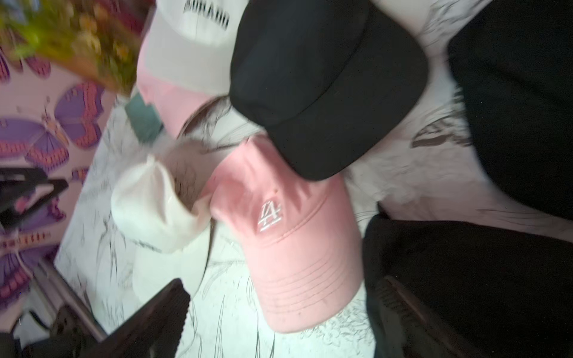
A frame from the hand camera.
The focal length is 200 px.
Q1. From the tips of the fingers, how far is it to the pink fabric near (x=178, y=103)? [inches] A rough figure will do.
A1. 13 inches

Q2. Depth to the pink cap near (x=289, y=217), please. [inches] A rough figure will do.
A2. 8 inches

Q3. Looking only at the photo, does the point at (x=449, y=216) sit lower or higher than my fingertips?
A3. Higher

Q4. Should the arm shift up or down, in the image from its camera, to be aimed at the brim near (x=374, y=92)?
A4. Up

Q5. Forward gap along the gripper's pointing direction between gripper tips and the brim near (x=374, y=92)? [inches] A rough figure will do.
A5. 6 inches

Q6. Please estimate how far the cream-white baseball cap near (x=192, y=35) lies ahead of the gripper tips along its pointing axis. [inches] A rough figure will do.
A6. 12 inches

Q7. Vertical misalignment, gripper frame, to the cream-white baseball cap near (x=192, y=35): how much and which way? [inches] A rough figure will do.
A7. Up by 5 inches

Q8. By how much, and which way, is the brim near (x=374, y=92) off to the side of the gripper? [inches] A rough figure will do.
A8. Right by 3 inches

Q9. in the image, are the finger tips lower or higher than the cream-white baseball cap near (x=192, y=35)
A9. Lower

